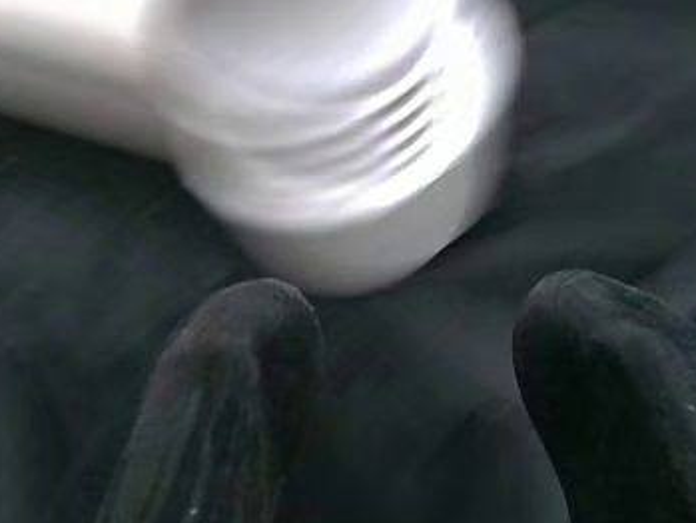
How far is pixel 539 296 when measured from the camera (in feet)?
0.299

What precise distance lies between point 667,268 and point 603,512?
92mm

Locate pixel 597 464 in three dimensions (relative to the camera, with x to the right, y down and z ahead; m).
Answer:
(0.024, 0.019, 0.078)

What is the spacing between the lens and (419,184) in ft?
0.430

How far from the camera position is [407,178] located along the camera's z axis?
0.422 ft

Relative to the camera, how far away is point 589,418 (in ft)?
0.259

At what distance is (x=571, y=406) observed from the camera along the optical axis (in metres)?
0.084

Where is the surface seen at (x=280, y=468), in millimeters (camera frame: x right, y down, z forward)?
(-7, 23, 88)

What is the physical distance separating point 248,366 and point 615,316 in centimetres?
3.5

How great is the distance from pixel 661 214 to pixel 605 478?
0.315ft

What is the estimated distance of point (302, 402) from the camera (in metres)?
0.094

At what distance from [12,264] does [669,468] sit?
0.145m

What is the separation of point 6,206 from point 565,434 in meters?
0.137

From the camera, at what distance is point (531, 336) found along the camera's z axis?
0.092m

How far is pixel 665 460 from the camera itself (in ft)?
0.212

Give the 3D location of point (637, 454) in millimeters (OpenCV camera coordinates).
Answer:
(25, 16, 69)

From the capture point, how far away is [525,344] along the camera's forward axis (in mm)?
95
